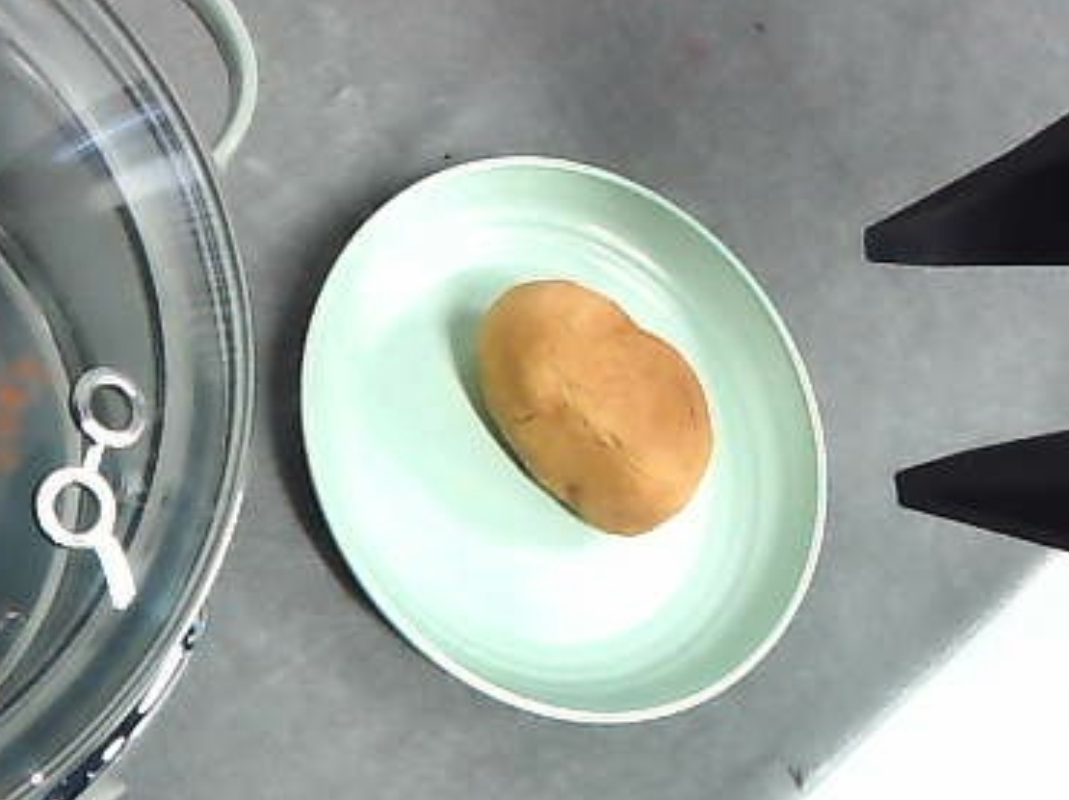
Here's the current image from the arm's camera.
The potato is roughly 2.5 inches across.
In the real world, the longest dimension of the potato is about 3.7 inches.
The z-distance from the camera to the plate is 17.6 inches.
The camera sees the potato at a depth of 17.2 inches.
